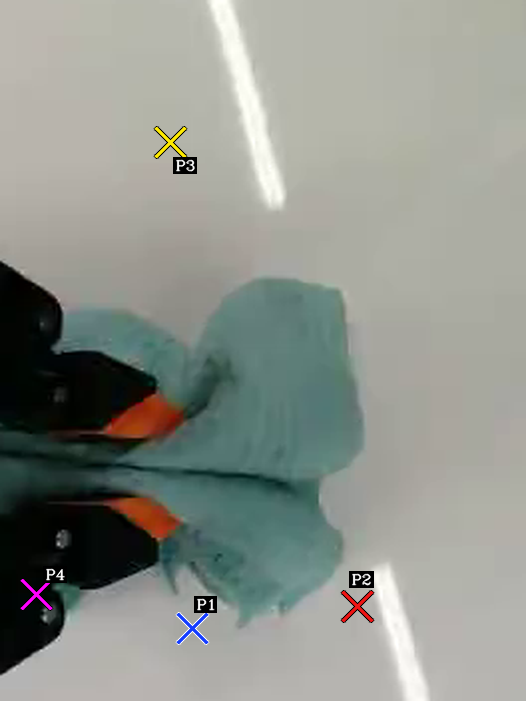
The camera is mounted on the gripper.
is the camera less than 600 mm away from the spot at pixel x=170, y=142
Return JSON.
{"result": true}
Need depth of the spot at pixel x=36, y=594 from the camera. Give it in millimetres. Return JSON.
{"result_mm": 109}
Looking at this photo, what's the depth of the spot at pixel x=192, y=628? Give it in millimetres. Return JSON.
{"result_mm": 230}
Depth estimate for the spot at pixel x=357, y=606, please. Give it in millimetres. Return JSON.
{"result_mm": 252}
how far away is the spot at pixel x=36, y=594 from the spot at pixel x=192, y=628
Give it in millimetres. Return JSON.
{"result_mm": 151}
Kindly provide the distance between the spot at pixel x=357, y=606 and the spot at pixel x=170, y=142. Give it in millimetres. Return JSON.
{"result_mm": 282}
